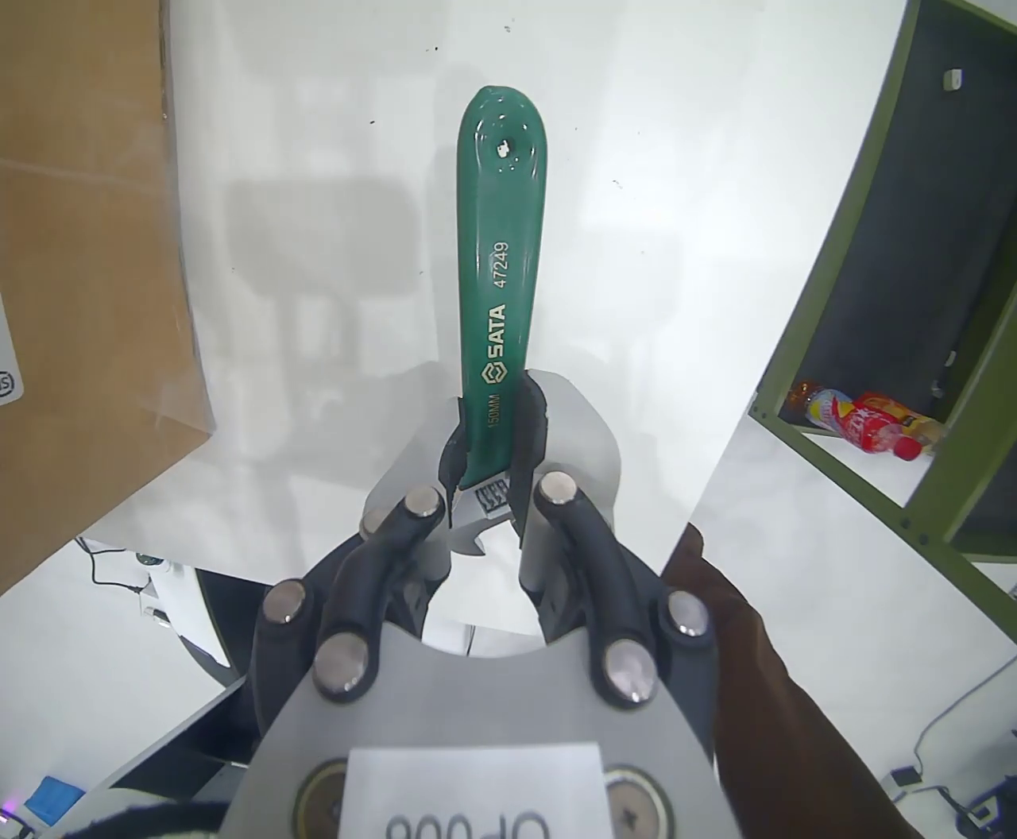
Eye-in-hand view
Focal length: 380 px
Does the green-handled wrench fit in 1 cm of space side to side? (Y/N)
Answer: N
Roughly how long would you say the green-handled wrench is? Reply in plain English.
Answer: Looks like 11.1 cm.
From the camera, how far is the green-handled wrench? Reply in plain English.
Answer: Somewhere near 9.9 cm.
